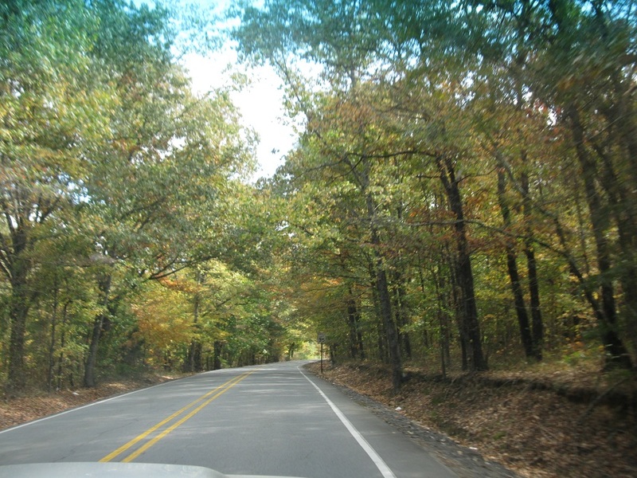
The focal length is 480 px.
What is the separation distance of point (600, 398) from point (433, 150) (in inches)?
253

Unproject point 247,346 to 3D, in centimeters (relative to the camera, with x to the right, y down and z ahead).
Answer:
(-789, 1186, 5344)

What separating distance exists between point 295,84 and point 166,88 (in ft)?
16.3

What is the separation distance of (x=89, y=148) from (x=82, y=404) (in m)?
8.57

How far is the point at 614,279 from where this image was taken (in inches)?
260

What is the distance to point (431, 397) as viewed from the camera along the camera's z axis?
1407 centimetres

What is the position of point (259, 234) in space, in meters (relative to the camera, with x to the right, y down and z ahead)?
(-2.78, -0.21, 22.92)

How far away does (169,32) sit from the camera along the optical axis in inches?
524

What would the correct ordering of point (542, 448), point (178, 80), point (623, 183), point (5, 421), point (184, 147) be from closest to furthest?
point (623, 183) → point (542, 448) → point (5, 421) → point (178, 80) → point (184, 147)

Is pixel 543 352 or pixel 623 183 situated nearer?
pixel 623 183

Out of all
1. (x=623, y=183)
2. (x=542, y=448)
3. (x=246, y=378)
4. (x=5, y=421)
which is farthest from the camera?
(x=246, y=378)

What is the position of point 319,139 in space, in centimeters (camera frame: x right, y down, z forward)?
(4, -309, 1503)

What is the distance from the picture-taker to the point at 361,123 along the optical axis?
37.7 feet

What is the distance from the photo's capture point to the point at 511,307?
14461mm

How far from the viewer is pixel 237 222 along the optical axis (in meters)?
22.8

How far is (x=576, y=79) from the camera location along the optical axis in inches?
246

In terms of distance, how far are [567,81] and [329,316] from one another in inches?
1089

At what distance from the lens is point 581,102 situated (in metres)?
6.61

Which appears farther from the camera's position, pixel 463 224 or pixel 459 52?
pixel 463 224

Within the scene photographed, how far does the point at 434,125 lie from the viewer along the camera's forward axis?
9.48 m

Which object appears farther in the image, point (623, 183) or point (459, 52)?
point (459, 52)

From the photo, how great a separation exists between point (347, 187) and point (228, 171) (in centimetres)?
799

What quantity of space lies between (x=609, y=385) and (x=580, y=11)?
569 cm
